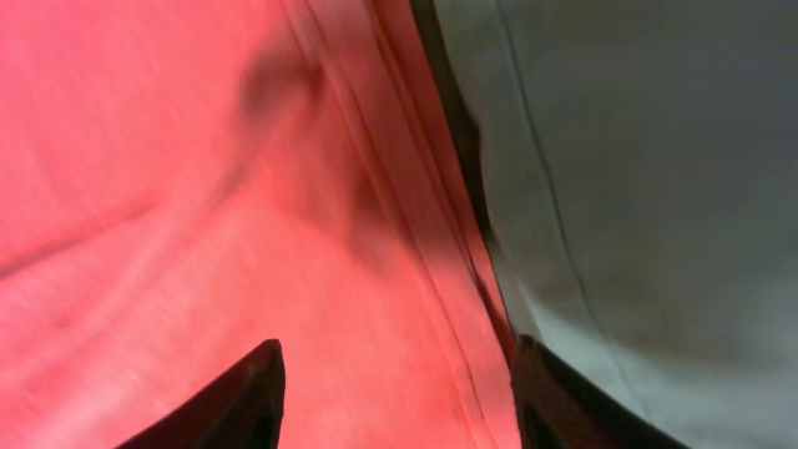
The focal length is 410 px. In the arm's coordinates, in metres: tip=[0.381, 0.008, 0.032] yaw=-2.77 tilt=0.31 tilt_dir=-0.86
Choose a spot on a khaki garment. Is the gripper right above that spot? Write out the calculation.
Khaki garment: at (648, 164)
Going straight down, the gripper lands at: (409, 305)
Error right in the picture ≈ 0.069 m
Error up in the picture ≈ 0.049 m
Picture right, in the arm's axes = (cos(yaw), sin(yaw)) = (cos(-2.77), sin(-2.77)) = (-0.932, -0.363)
Picture up, in the arm's axes = (-sin(yaw), cos(yaw)) = (0.363, -0.932)
Move = error right × picture right + error up × picture up = 0.069 × (-0.932, -0.363) + 0.049 × (0.363, -0.932) = (-0.047, -0.071) m
Goal = tip + move = (0.381, 0.008) + (-0.047, -0.071) = (0.334, -0.063) m
Distance to move = √((-0.047)² + (-0.071)²) = 0.085 m
Lined up (within 0.02 m)? 0.085 ≥ 0.02, so no
